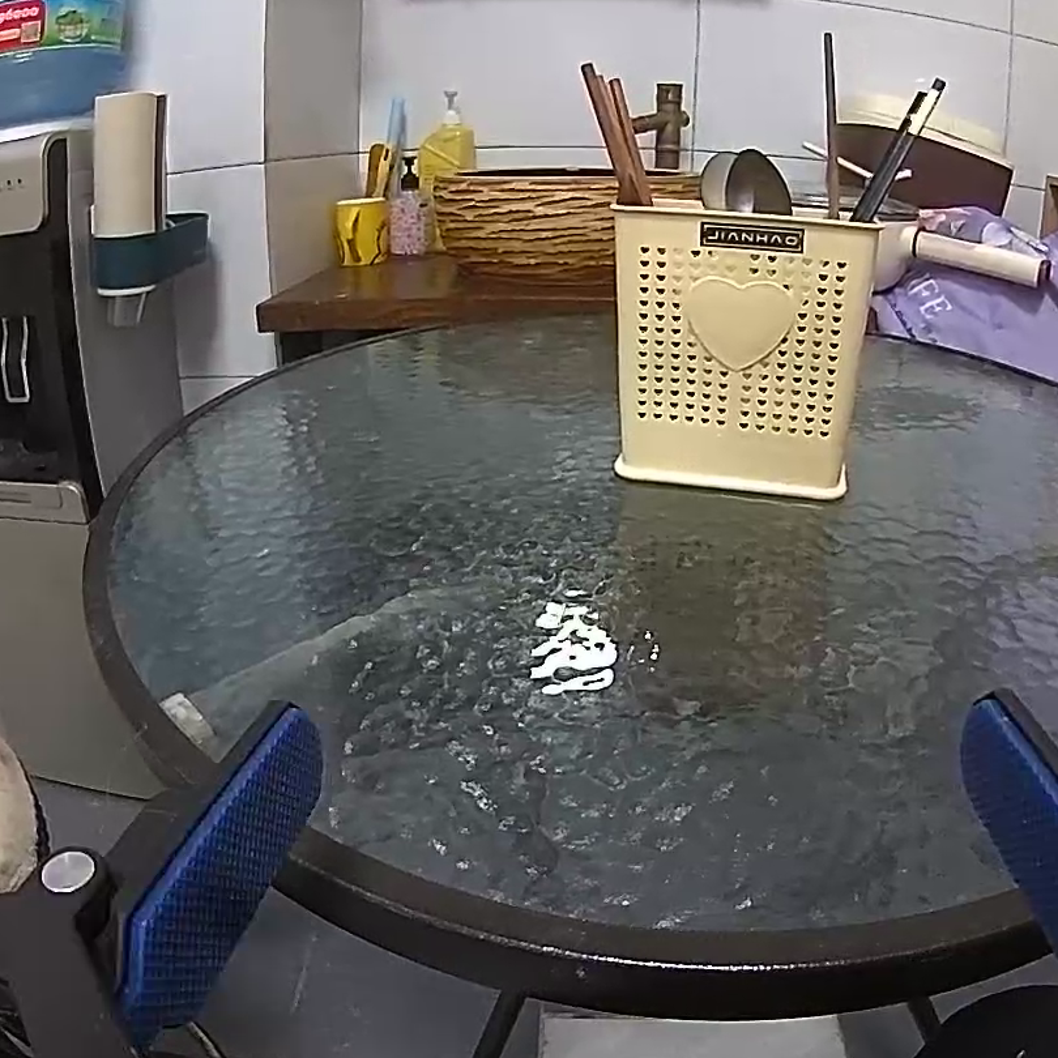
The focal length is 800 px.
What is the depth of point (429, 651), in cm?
30.6
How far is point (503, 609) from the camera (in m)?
0.34
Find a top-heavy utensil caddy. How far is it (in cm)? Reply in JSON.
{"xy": [730, 355], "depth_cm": 42.2}
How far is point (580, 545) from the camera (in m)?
0.39
